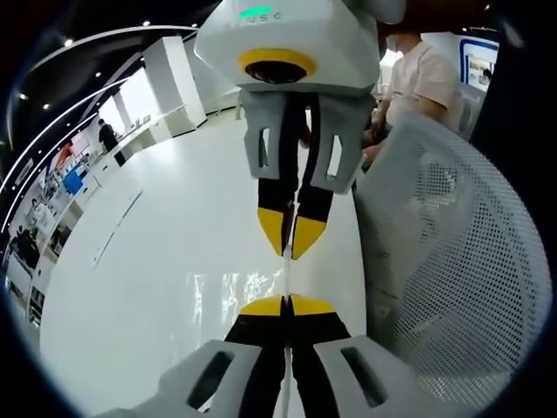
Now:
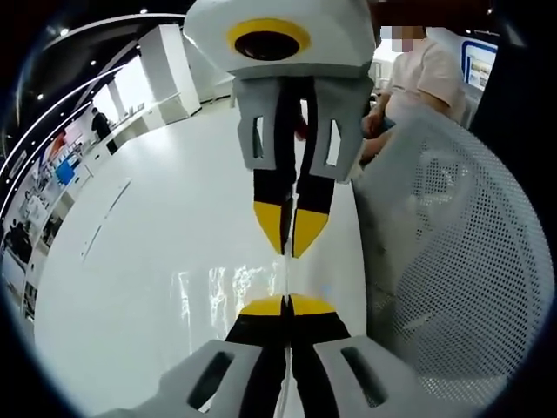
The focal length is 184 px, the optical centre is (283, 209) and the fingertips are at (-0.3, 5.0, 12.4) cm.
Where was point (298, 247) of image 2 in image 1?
[297, 251]
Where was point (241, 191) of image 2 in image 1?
[246, 199]
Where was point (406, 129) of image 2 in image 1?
[400, 136]
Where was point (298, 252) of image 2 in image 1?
[296, 255]
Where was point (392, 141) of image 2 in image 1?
[389, 148]
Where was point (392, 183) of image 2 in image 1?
[389, 187]
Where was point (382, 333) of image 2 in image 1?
[383, 335]
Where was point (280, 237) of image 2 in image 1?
[281, 241]
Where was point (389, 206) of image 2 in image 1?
[389, 211]
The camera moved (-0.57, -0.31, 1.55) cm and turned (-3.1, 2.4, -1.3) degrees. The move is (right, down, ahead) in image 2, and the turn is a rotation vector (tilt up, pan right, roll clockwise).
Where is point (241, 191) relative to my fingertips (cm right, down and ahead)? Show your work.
Match in image 1: (246, 199)
Lens distortion: small
Corrected for the turn = (246, 199) rotated by (3.1, -2.4, 1.3) degrees = (238, 188)
Disparity in x = 238 - 241 = -3 px, too small to triangulate
Depth ≈ 29.4 cm
Right of the camera ≈ -6.8 cm
Down from the camera ≈ -3.0 cm
Offset = (right, down, depth) - fingertips = (-6.8, -3.0, 29.4) - (-0.3, 5.0, 12.4) = (-6.5, -8.0, 17.0) cm
Would the fingertips close on that exact spot? no
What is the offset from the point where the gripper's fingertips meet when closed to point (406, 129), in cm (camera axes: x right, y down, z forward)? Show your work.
Match in image 1: (400, 136)
Lens distortion: too large to triangulate
Depth ≈ 17.2 cm
Right of the camera ≈ 15.0 cm
Down from the camera ≈ -9.8 cm
Offset = (right, down, depth) - fingertips = (15.0, -9.8, 17.2) - (-0.3, 5.0, 12.4) = (15.3, -14.8, 4.8) cm
Would the fingertips close on that exact spot? no
